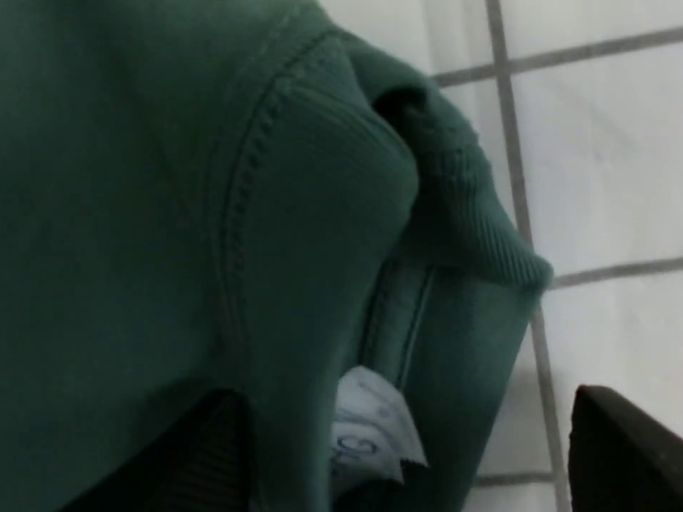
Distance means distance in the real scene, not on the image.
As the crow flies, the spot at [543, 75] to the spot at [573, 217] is 1.2 inches.
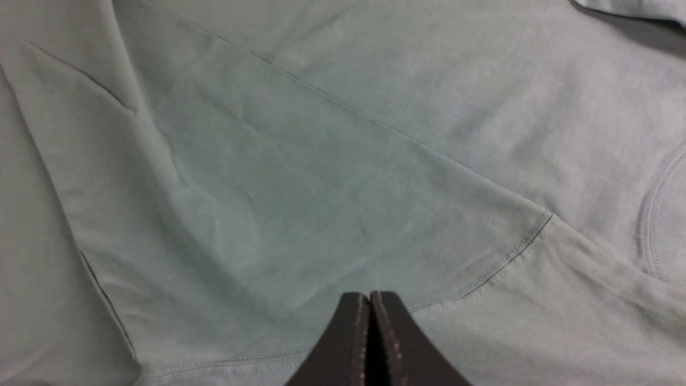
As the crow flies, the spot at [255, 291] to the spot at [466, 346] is 4.8 inches.
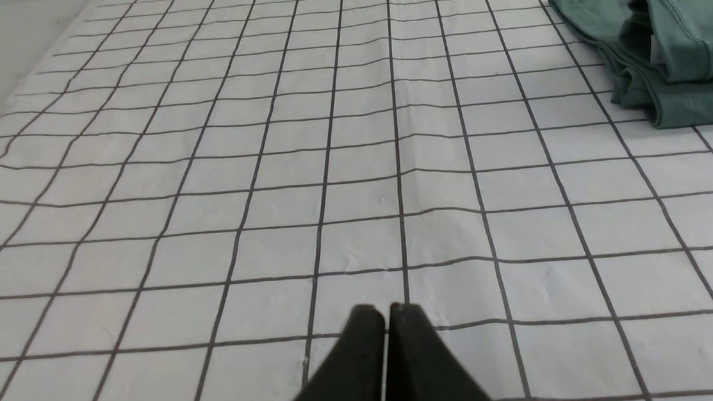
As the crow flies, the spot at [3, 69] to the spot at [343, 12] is 13.3 inches.
